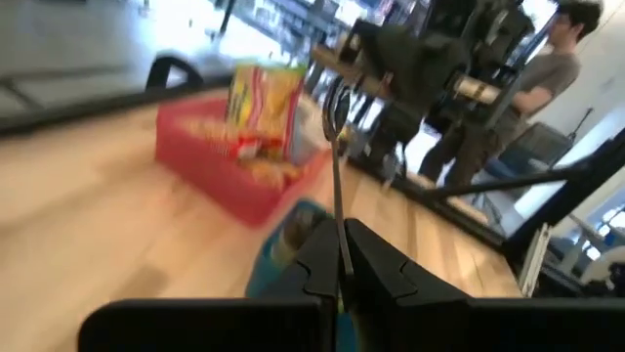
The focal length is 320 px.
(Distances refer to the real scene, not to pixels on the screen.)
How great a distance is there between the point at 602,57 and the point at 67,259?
4.674 m

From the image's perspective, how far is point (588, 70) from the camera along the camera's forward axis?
11.166 feet

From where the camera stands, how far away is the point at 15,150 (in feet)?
1.017

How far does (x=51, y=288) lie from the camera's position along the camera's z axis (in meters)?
0.230

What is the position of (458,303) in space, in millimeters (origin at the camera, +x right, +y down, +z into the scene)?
(17, 15, 38)

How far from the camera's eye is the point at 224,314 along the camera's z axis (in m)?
0.035

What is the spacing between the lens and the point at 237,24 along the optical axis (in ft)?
14.354

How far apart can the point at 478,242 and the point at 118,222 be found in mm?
675

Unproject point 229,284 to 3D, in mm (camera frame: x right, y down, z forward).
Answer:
(-83, 102, 307)

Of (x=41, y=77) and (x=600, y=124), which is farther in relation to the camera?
(x=600, y=124)

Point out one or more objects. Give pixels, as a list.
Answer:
- person (547, 73)

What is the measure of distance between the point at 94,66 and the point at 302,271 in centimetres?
272.0

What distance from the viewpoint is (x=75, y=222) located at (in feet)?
0.921

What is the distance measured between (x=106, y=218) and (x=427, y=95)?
318 mm

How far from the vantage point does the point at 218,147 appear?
1.160 ft

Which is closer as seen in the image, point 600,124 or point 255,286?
point 255,286

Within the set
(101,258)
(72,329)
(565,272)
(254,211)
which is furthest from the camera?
(565,272)

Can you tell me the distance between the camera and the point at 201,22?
4.101 metres
